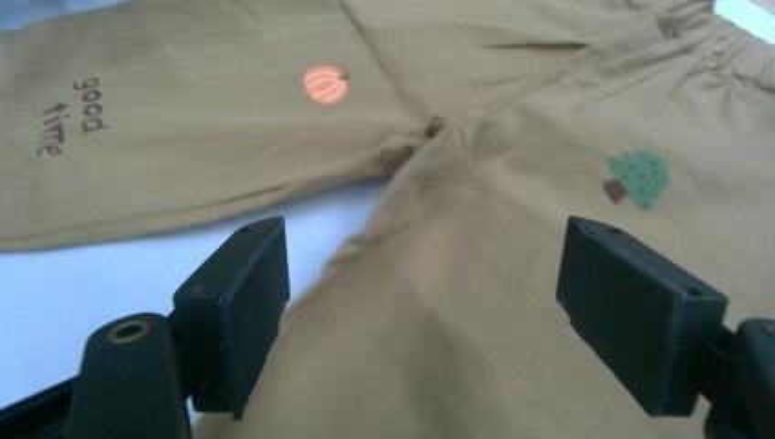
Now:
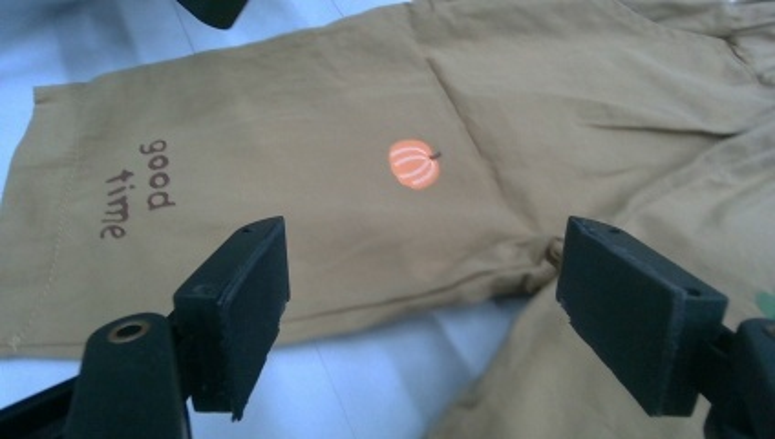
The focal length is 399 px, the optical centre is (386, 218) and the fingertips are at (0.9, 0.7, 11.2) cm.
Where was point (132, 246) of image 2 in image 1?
[68, 160]
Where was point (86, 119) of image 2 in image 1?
[18, 60]
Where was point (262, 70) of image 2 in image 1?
[186, 15]
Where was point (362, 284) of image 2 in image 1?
[276, 173]
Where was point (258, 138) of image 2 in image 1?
[184, 71]
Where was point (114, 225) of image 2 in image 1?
[50, 145]
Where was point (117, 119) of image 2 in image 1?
[50, 60]
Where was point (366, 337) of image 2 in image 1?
[277, 210]
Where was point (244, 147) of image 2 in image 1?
[170, 79]
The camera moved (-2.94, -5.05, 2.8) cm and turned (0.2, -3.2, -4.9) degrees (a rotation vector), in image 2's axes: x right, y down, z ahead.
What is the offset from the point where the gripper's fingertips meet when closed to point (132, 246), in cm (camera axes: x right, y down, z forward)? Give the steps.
Match in image 1: (68, 160)
Lens distortion: small
With the camera's turn undone = (68, 160) rotated by (-0.2, 3.2, 4.9) degrees = (109, 139)
Shift in y = 139 - 246 = -107 px
Pixels from centre = 139 - 218 = -79 px
Depth = (focal length * move down - pixels from centre * move ahead) / shift = (399 * (-5.05) - (-79) * 2.8) / (-107) = (-2014.95 - (-221.2)) / (-107) = -1793.75 / (-107) = 16.8 cm
Right of the camera ~ -10.9 cm
Down from the camera ~ 1.1 cm
From the fingertips = (right, down, depth) - fingertips = (-10.9, 1.1, 16.8) - (0.9, 0.7, 11.2) = (-11.8, 0.4, 5.6) cm
Would the fingertips close on that exact spot? no
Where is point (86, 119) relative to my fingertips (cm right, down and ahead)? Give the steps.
Match in image 1: (18, 60)
Lens distortion: small
With the camera's turn undone = (18, 60) rotated by (-0.2, 3.2, 4.9) degrees = (71, 40)
Shift in y = 40 - 119 = -79 px
Pixels from centre = 40 - 218 = -178 px
Depth = (focal length * move down - pixels from centre * move ahead) / shift = (399 * (-5.05) - (-178) * 2.8) / (-79) = (-2014.95 - (-498.4)) / (-79) = -1516.55 / (-79) = 19.2 cm
Right of the camera ~ -14.7 cm
Down from the camera ~ -4.8 cm
From the fingertips = (right, down, depth) - fingertips = (-14.7, -4.8, 19.2) - (0.9, 0.7, 11.2) = (-15.6, -5.5, 8.0) cm
Would the fingertips close on that exact spot? no
